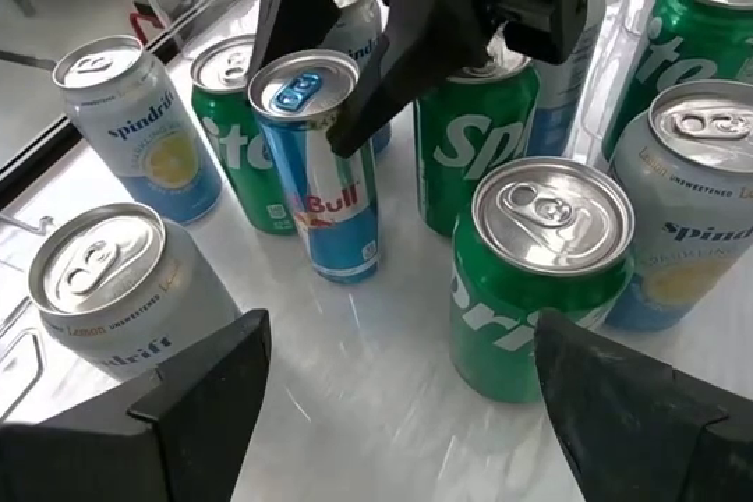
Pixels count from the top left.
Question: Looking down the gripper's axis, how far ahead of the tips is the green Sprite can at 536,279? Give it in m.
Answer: 0.043 m

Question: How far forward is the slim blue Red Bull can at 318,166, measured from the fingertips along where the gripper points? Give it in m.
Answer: 0.126 m

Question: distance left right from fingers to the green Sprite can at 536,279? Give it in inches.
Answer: right 1.9 in

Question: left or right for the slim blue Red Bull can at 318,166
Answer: left

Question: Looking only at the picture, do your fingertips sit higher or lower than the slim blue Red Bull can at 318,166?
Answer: lower

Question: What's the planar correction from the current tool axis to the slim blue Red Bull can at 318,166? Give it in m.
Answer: left 0.032 m, up 0.021 m

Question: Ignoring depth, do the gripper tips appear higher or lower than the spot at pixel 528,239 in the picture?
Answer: lower

